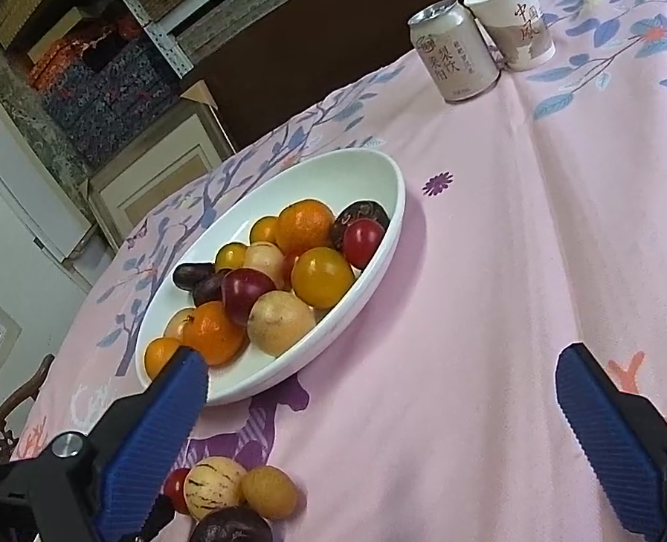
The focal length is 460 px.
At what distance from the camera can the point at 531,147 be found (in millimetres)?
295

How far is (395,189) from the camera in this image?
11.98 inches

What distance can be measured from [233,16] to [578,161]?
118.4 centimetres

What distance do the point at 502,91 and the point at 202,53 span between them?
3.644 ft

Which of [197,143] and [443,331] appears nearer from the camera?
[443,331]

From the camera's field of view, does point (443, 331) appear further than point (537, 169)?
No

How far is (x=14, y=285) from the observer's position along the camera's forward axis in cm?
122.8

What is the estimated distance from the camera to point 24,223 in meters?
1.301

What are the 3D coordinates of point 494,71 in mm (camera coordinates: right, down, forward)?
(153, -191, 391)

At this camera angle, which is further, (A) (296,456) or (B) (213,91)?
(B) (213,91)

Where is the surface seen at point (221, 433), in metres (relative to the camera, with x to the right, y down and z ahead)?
(-0.075, 0.108, 0.284)

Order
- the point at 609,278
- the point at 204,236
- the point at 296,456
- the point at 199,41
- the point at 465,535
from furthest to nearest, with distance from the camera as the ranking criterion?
the point at 199,41 > the point at 204,236 > the point at 296,456 > the point at 609,278 > the point at 465,535

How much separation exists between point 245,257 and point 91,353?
1.029 feet

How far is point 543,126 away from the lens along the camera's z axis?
296 mm

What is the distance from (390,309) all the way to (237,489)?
0.137 metres

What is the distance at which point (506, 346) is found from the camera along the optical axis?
20.4cm

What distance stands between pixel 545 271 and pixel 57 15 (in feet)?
5.945

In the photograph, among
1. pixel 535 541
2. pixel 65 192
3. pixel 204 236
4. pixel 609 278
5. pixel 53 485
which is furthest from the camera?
pixel 65 192

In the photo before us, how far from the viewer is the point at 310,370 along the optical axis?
10.81 inches

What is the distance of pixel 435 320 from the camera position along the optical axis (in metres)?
0.246

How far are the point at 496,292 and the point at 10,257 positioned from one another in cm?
153.0

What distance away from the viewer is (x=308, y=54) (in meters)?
1.114

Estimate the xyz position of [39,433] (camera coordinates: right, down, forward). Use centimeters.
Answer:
(-34.9, 19.8, 43.5)
